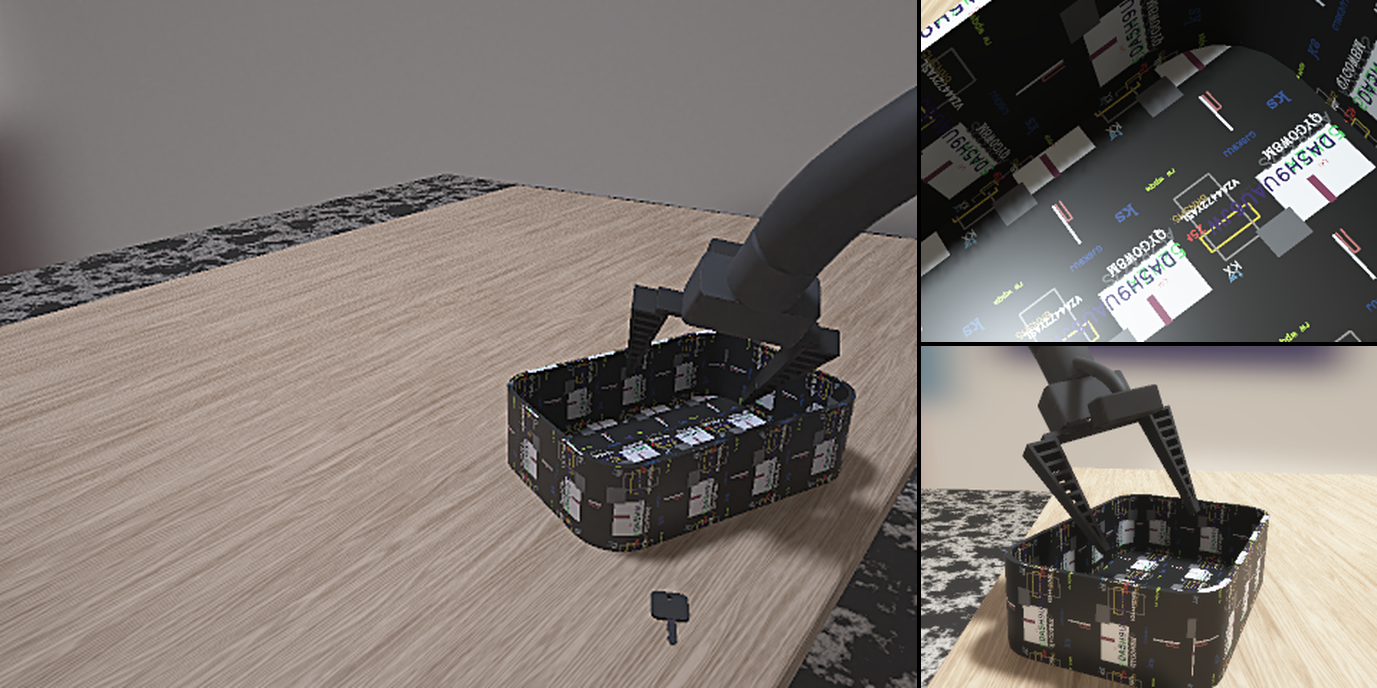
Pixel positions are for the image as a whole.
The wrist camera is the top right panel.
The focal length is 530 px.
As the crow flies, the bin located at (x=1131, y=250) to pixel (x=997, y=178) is 2.3 inches.
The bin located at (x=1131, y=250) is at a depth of 7.5 inches.
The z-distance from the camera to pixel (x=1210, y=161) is 7.9 inches.
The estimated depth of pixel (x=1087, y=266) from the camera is 7.5 inches.
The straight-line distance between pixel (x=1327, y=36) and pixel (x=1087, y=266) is 4.3 inches.
